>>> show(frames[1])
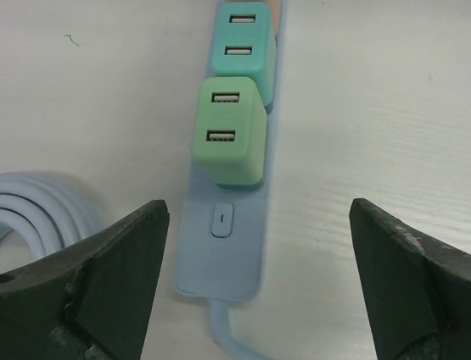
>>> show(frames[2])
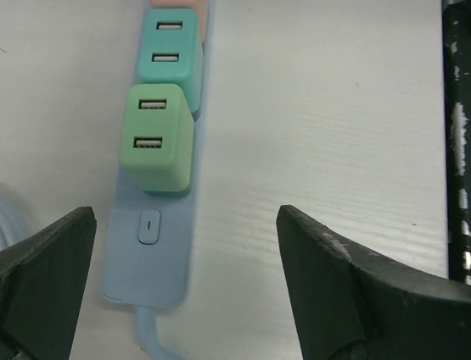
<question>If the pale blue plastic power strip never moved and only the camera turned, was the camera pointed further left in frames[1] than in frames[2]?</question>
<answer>yes</answer>
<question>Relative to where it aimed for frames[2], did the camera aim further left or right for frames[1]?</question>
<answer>left</answer>
